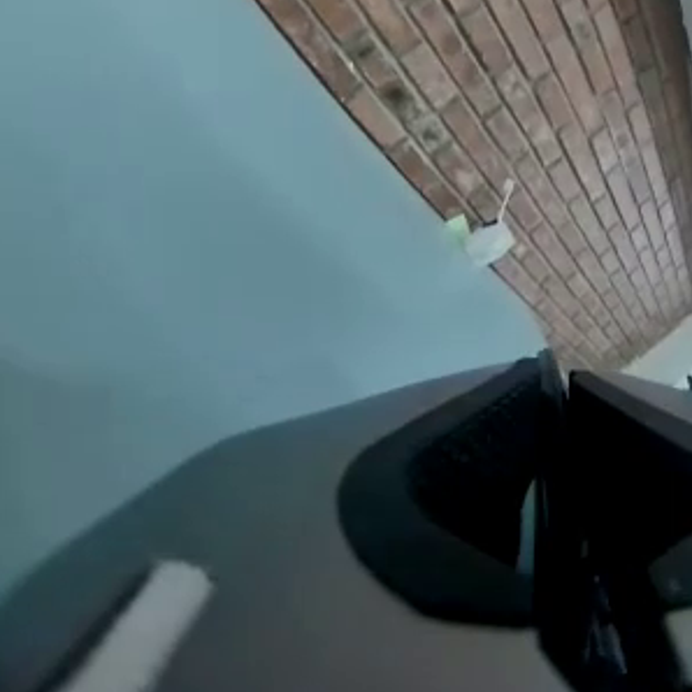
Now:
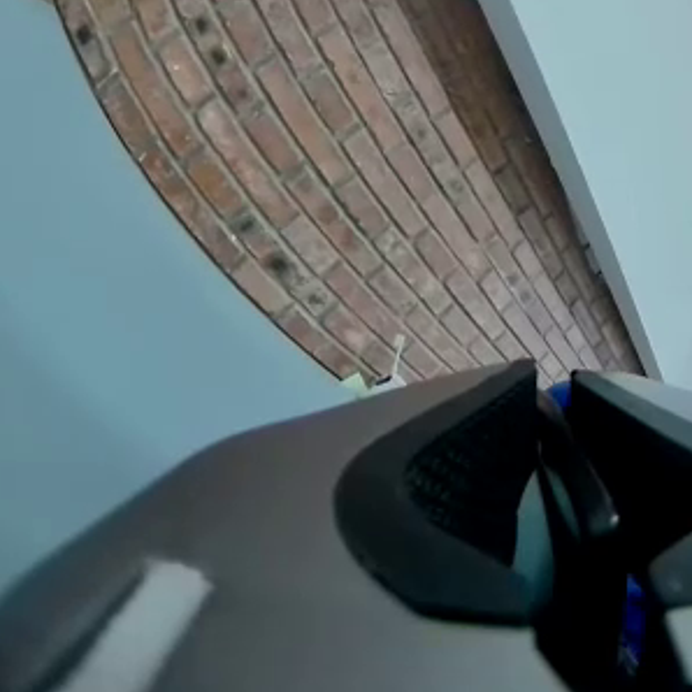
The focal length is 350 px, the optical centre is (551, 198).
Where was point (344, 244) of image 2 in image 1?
[465, 79]
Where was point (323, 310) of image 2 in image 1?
[437, 147]
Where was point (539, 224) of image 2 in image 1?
[658, 86]
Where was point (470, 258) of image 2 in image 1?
[586, 112]
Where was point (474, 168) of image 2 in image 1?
[603, 13]
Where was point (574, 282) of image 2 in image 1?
[679, 156]
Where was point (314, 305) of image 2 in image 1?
[428, 141]
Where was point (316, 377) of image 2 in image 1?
[424, 216]
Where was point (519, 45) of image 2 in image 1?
out of view
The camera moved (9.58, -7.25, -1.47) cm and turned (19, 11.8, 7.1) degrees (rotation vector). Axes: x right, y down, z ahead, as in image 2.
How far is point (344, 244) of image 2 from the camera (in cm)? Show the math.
In image 1: (465, 79)
Lens distortion: too large to triangulate
Estimated depth ≈ 59.7 cm
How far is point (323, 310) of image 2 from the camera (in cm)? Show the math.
In image 1: (437, 147)
Lens distortion: too large to triangulate
Estimated depth ≈ 58.3 cm
